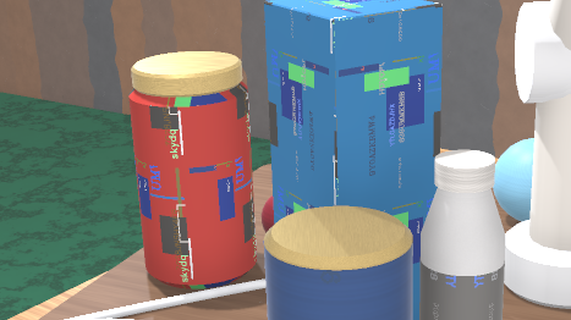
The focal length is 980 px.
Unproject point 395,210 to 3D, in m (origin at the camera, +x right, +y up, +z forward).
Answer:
(0.061, -0.028, 0.546)

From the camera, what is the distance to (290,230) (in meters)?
0.489

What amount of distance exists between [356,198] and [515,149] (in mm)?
262

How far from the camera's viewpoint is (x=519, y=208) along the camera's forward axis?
2.445 feet

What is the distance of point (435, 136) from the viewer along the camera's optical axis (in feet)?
1.791

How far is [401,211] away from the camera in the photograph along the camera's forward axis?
0.549 metres

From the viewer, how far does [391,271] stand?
0.464 m

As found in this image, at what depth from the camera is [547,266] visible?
625mm

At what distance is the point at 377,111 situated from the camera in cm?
52.2

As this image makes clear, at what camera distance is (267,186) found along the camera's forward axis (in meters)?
0.876

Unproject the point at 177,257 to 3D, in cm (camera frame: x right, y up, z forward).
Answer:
(-7.4, -6.6, 66.9)

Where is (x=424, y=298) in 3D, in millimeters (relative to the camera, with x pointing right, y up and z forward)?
(73, -73, 516)

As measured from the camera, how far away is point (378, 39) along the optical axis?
0.511m
